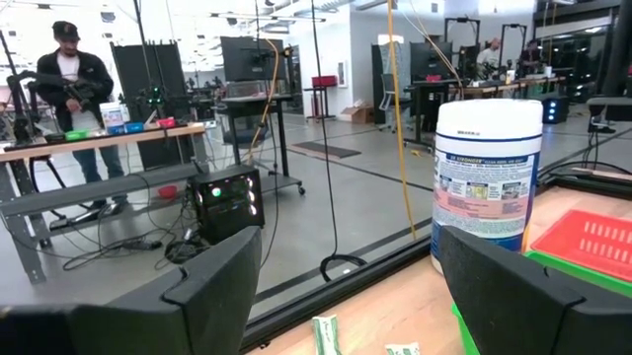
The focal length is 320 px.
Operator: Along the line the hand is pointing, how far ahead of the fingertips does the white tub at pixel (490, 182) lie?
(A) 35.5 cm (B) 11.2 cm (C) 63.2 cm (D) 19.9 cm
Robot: D
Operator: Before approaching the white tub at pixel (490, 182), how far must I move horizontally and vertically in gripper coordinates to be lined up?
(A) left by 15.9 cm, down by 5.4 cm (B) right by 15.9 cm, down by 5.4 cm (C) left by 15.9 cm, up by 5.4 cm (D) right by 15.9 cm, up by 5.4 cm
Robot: B
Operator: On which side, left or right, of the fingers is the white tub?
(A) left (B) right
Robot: B
